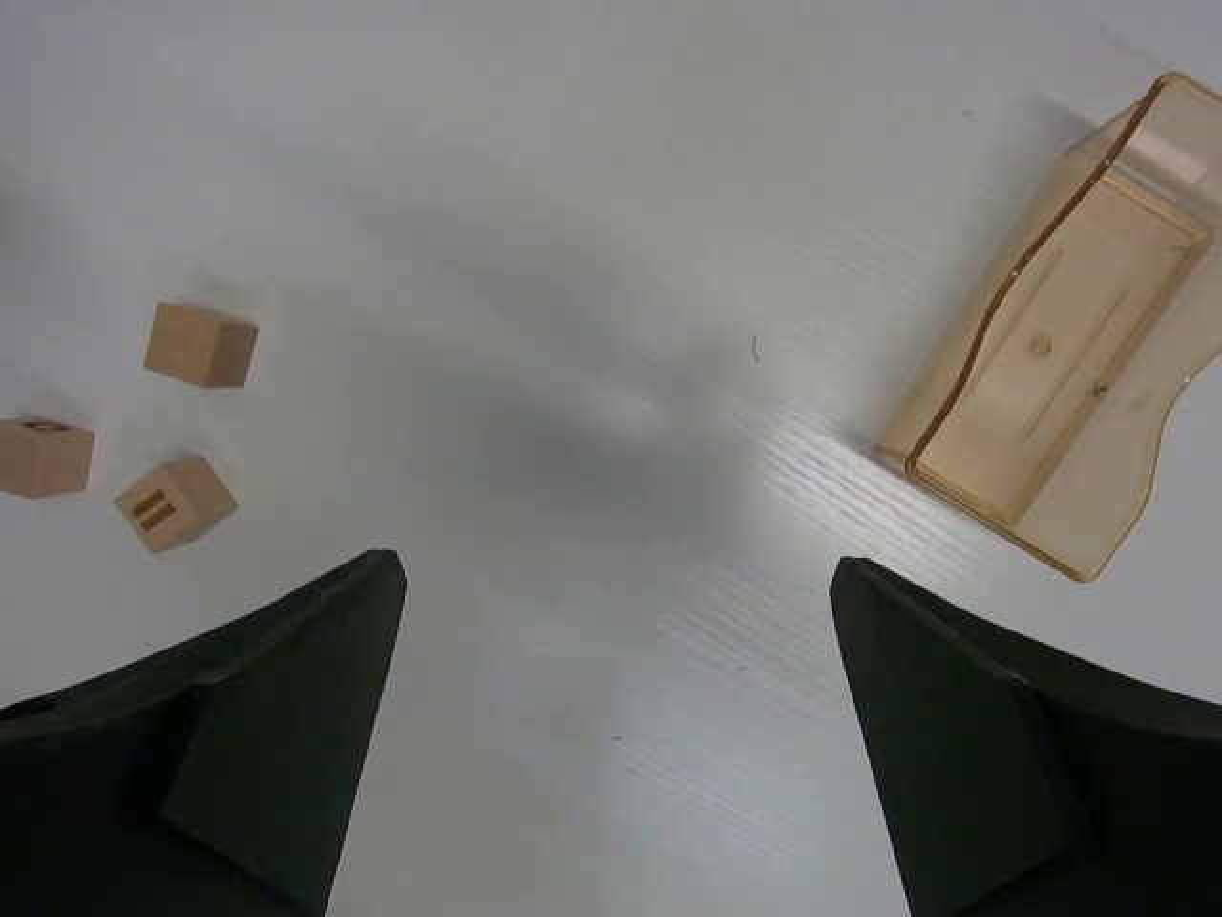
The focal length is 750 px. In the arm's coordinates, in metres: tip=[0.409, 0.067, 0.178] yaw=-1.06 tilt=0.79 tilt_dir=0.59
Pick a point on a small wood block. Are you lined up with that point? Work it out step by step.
Small wood block: pixel (44, 453)
Where the gripper would land if it went straight down: (648, 487)
Error right in the picture ≈ -0.270 m
Error up in the picture ≈ 0.018 m
Picture right, in the arm's axes = (cos(yaw), sin(yaw)) = (cos(-1.06), sin(-1.06)) = (0.489, -0.872)
Picture up, in the arm's axes = (-sin(yaw), cos(yaw)) = (0.872, 0.489)
Move = error right × picture right + error up × picture up = -0.270 × (0.489, -0.872) + 0.018 × (0.872, 0.489) = (-0.116, 0.244) m
New position = tip + move = (0.409, 0.067) + (-0.116, 0.244) = (0.293, 0.311) m
Distance to move = √((-0.116)² + 0.244²) = 0.270 m
Lined up (within 0.02 m)? 0.270 ≥ 0.02, so no
